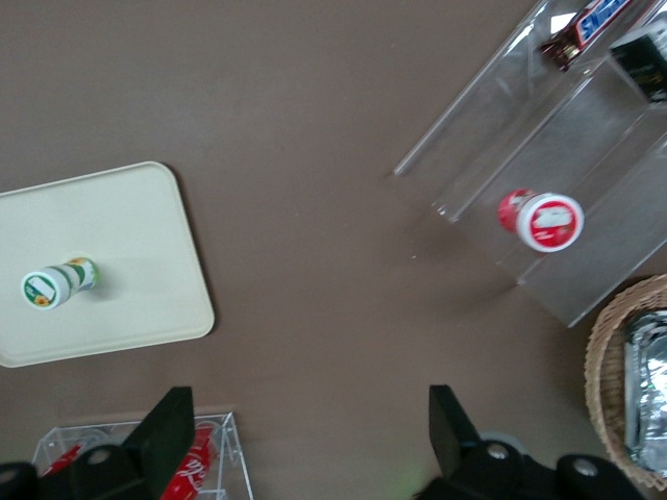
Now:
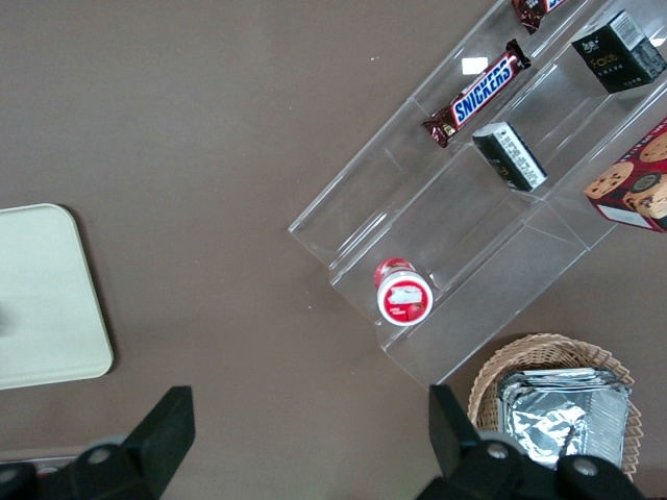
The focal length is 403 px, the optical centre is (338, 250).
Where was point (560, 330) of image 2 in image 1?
out of view
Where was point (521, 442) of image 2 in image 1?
[653, 390]
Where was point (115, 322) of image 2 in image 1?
[215, 281]
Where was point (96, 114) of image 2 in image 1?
[195, 66]
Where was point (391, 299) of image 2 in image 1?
[536, 223]
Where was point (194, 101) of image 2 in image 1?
[293, 45]
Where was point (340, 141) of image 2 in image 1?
[446, 76]
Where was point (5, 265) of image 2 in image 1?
[109, 227]
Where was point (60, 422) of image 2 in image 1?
[164, 384]
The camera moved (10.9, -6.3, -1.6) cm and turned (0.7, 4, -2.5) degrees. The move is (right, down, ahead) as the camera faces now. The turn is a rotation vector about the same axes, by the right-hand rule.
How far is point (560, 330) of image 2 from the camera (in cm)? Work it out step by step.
In image 1: out of view, so can't triangulate
Depth ≈ 59.0 cm
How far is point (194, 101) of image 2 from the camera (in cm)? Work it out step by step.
In image 1: (293, 45)
Lens distortion: small
Without the rotation = (293, 45) rotated by (-0.7, -4, 2.5) degrees = (274, 47)
Disparity in x = 274 − 194 = 80 px
Pixels from centre = 274 − 338 = -64 px
Depth = (focal length × move right − pixels from centre × move ahead) ÷ disparity = (403 × 10.9 − (-64) × (-1.6)) ÷ 80 = (4392.7 − 102.4) ÷ 80 = 4290.3 ÷ 80 = 53.6 cm
